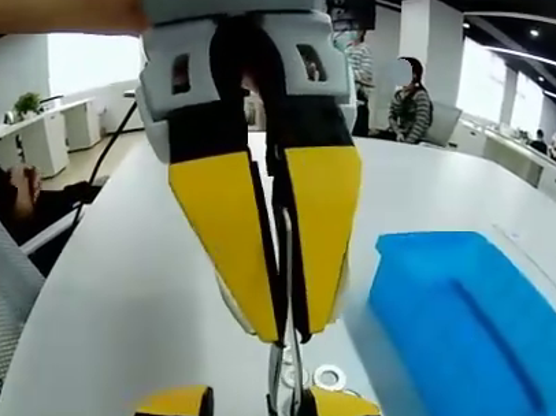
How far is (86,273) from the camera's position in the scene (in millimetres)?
204

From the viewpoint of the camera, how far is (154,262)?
0.745ft

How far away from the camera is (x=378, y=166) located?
52.1cm

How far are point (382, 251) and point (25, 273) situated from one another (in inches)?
11.33

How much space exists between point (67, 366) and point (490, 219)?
54.8 cm

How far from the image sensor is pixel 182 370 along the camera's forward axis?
0.457 ft

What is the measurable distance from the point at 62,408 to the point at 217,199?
0.156 m

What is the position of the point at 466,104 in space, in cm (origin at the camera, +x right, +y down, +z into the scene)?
(325.3, -195.1, 405.2)

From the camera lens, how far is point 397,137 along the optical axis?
2.041 meters

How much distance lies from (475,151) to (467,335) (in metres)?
3.091

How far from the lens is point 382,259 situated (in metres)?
0.181

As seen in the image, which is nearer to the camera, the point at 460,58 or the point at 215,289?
the point at 215,289

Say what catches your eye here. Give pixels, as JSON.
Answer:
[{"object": "tweezers", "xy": [285, 397]}]

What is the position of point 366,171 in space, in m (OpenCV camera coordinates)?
(0.151, -0.066, 0.482)

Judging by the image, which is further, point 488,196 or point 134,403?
point 488,196

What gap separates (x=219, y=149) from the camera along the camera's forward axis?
0.239 ft

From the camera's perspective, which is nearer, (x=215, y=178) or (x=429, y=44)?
(x=215, y=178)

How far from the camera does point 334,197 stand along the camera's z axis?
0.071 m
